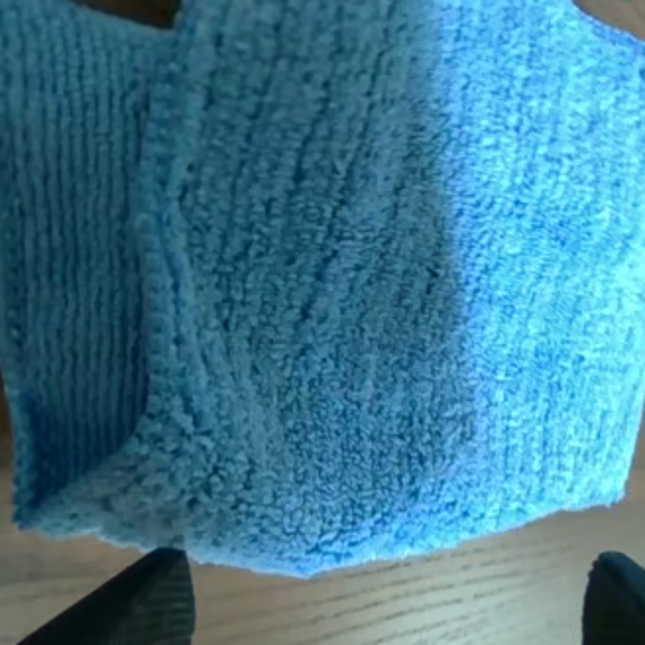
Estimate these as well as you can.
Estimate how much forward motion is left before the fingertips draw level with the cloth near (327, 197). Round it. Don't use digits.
Four centimetres
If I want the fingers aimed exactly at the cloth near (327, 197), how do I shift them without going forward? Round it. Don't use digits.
Left one centimetre; up five centimetres
